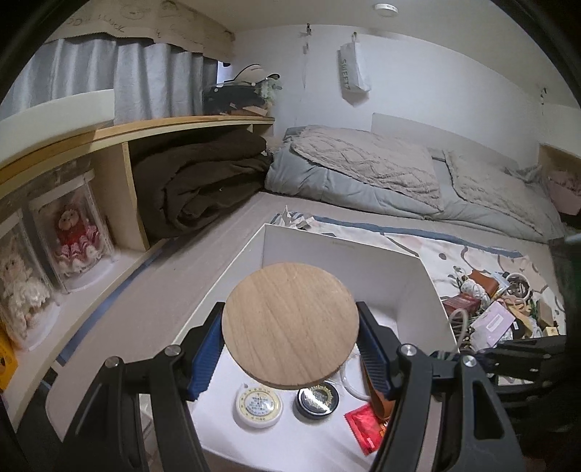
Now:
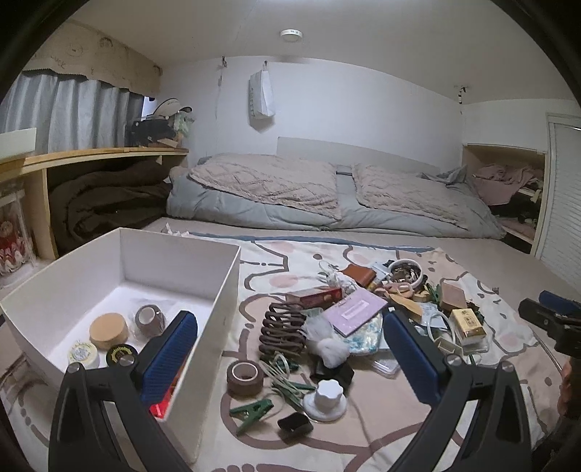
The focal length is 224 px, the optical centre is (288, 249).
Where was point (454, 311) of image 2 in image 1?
[547, 329]
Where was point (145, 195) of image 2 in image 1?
[249, 170]
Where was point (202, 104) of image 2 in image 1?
[287, 71]
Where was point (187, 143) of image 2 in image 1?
[273, 112]
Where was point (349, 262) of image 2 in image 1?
[469, 265]
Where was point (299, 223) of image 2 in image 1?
[406, 210]
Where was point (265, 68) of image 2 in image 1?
[356, 39]
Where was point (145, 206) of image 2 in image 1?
[246, 181]
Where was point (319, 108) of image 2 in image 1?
[413, 87]
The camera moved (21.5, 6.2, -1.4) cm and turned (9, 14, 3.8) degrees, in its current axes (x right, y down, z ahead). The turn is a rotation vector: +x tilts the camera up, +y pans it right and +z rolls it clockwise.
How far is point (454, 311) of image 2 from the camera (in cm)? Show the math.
Match in image 1: (547, 329)
Lens distortion: too large to triangulate
Depth by eye ≈ 32.0 cm
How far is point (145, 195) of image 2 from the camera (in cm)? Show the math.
Match in image 1: (249, 170)
Lens distortion: too large to triangulate
Depth by eye ≈ 68.2 cm
